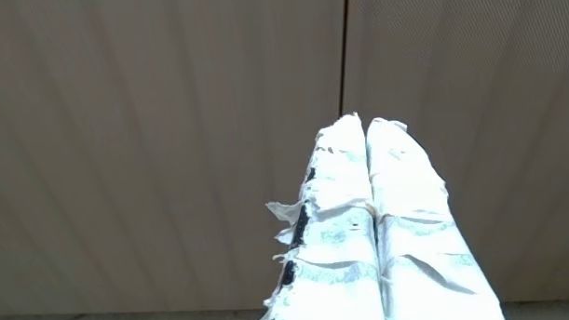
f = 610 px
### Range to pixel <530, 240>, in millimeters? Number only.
596

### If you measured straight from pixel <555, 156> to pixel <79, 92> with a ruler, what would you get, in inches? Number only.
14.2

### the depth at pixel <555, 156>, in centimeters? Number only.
47.3

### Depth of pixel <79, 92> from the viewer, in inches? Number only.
16.2

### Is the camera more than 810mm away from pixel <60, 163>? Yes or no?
No.

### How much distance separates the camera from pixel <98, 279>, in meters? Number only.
0.662

